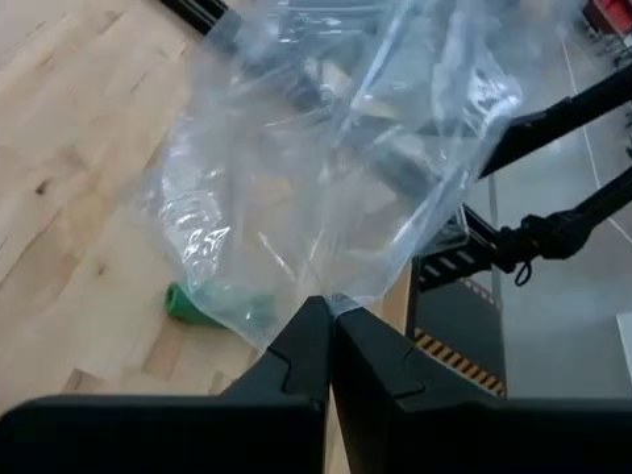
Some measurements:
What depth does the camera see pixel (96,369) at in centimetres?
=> 38.3
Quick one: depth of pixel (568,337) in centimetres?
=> 287.9
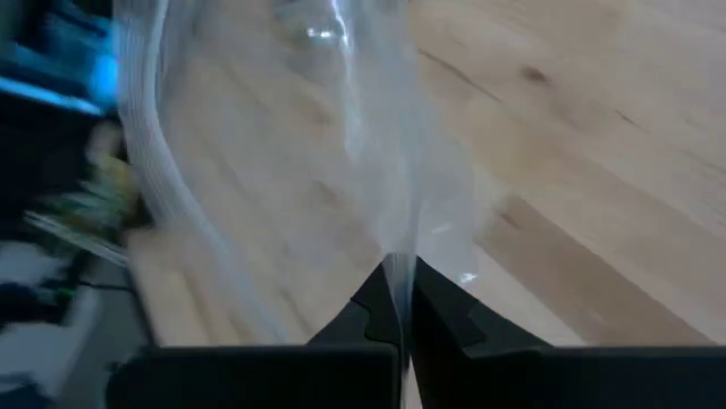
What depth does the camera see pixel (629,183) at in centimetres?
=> 21.0
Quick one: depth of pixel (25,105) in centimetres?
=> 49.6
